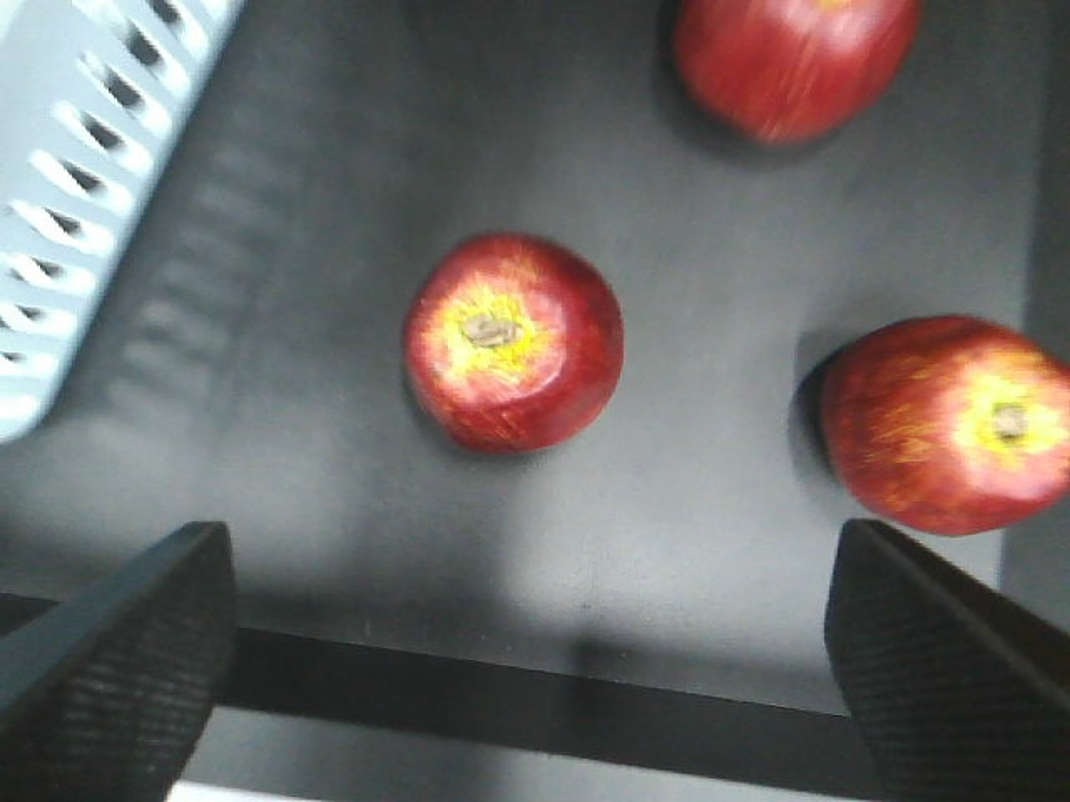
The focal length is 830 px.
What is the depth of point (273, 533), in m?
0.321
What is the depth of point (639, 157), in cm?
32.6
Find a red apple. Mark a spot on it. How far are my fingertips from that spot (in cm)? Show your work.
Where the fingertips would meet: pixel (544, 585), depth ≈ 12.0 cm
Red apple: pixel (514, 329), depth ≈ 24.7 cm
Forward = object depth − fingertip depth = 24.7 − 12.0 = 12.7 cm
Right of the fingertips ≈ -0.9 cm
Down from the fingertips ≈ -4.5 cm
Straight-line distance = √(forward² + right² + down²) = √(12.7² + (-0.9)² + (-4.5)²) = 13.5 cm
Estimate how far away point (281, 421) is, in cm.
32.3
